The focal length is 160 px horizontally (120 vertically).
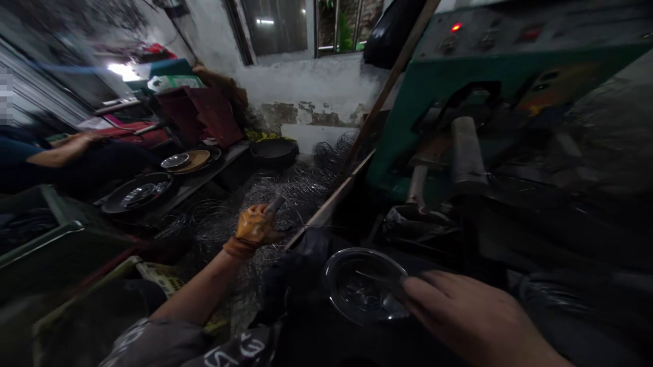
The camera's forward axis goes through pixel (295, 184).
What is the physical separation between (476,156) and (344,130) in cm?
120.5

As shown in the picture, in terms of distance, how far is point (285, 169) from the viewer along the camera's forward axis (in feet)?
4.38

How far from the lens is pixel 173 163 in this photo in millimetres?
1125

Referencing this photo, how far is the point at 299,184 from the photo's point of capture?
3.580 ft

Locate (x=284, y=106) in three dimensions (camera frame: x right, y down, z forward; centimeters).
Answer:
(-9.6, -89.8, 138.4)

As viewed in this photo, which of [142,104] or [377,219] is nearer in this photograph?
[377,219]

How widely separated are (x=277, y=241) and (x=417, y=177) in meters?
0.53

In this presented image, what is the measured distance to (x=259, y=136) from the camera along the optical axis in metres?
1.63

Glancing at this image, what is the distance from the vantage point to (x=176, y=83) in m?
0.99

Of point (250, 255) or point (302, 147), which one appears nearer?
point (250, 255)

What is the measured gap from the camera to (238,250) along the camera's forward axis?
0.32 metres

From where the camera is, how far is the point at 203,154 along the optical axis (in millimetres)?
1224

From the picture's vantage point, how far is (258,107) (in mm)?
1497

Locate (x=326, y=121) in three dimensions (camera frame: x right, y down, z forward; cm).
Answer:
(27.1, -70.9, 137.1)

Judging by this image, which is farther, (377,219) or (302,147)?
(302,147)

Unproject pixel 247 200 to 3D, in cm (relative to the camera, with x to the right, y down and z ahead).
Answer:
(-40.7, 19.6, 136.6)

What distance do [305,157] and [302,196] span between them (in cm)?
76.6

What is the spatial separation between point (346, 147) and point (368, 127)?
0.48m

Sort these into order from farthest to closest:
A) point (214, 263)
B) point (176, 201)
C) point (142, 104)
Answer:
point (142, 104), point (176, 201), point (214, 263)

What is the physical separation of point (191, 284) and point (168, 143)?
7.098 feet

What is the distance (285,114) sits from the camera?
4.795 ft

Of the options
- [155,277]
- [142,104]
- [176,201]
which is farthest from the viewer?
[142,104]

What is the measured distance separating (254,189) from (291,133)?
86.6 centimetres
